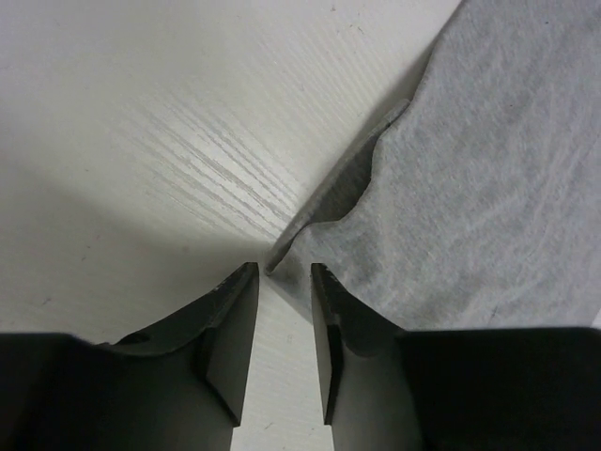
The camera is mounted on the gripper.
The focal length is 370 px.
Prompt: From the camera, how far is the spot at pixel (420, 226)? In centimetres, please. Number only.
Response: 20.8

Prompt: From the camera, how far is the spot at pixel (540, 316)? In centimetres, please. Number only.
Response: 31.9

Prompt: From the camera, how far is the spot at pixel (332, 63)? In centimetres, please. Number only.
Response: 15.5

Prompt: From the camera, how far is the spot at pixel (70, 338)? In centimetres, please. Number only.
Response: 3.9

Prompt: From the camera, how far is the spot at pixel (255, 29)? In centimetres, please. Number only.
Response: 13.5

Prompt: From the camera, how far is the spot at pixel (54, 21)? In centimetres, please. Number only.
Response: 10.4

